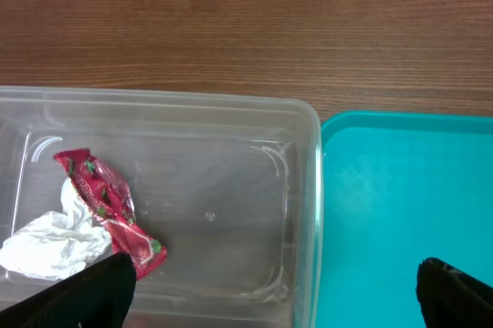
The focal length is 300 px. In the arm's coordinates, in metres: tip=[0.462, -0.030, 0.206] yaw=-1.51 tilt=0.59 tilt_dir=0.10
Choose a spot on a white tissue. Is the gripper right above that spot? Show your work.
White tissue: pixel (58, 244)
Spot straight below the gripper: (281, 225)
Offset right in the image ~ -0.191 m
Offset up in the image ~ -0.015 m
Image right, in the arm's axes = (cos(yaw), sin(yaw)) = (cos(-1.51), sin(-1.51)) = (0.061, -0.998)
Image up, in the arm's axes = (-sin(yaw), cos(yaw)) = (0.998, 0.061)
Move = offset right * image right + offset up * image up = -0.191 * (0.061, -0.998) + (-0.015) * (0.998, 0.061) = (-0.027, 0.190) m
Goal = tip + move = (0.462, -0.030) + (-0.027, 0.190) = (0.435, 0.160) m
Length of the move = sqrt((-0.027)**2 + 0.190**2) = 0.192 m
Lined up (within 0.02 m)? 0.192 >= 0.02, so no
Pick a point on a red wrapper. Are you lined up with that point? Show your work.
Red wrapper: pixel (100, 185)
Spot straight below the gripper: (281, 225)
Offset right in the image ~ -0.166 m
Offset up in the image ~ 0.036 m
Image right, in the arm's axes = (cos(yaw), sin(yaw)) = (cos(-1.51), sin(-1.51)) = (0.061, -0.998)
Image up, in the arm's axes = (-sin(yaw), cos(yaw)) = (0.998, 0.061)
Move = offset right * image right + offset up * image up = -0.166 * (0.061, -0.998) + 0.036 * (0.998, 0.061) = (0.026, 0.168) m
Goal = tip + move = (0.462, -0.030) + (0.026, 0.168) = (0.488, 0.138) m
Length of the move = sqrt(0.026**2 + 0.168**2) = 0.170 m
Lined up (within 0.02 m)? 0.170 >= 0.02, so no
